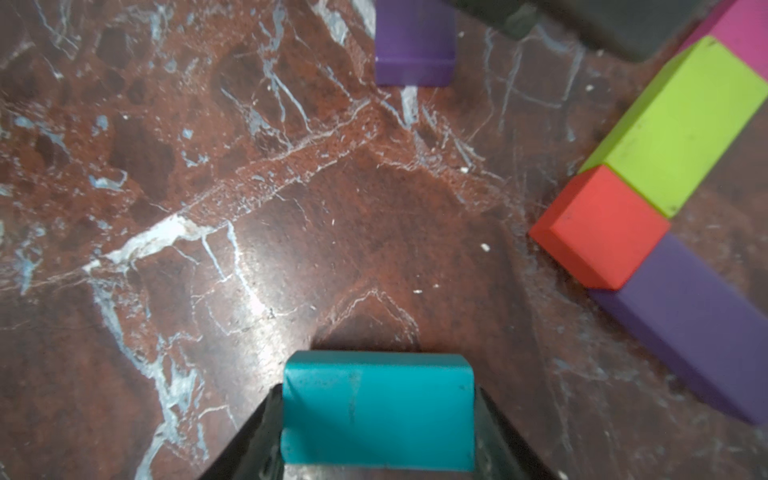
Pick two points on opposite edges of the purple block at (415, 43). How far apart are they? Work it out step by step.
Real size ~ 3.0 cm
Edges: (375, 43), (455, 43)
Size in pixels = 455 - 375 = 80 px
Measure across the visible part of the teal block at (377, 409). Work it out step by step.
Real size ~ 5.9 cm
Edges: (283, 407), (473, 413)
Size in pixels = sqrt((473 - 283)**2 + (413 - 407)**2) = 190 px
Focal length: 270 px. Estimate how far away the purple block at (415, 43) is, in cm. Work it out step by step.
Distance from the camera = focal length * real size / size in pixels = 270 * 3.0 / 80 = 10.1 cm
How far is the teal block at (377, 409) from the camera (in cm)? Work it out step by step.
Distance from the camera = focal length * real size / size in pixels = 270 * 5.9 / 190 = 8.4 cm
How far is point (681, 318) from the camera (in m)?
0.09
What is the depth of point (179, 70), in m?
0.12
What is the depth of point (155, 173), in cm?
11.4
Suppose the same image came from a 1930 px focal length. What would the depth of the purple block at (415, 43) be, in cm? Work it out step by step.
Distance from the camera = focal length * real size / size in pixels = 1930 * 3.0 / 80 = 72.4 cm
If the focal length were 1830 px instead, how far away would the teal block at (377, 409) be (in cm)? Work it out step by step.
Distance from the camera = focal length * real size / size in pixels = 1830 * 5.9 / 190 = 56.8 cm
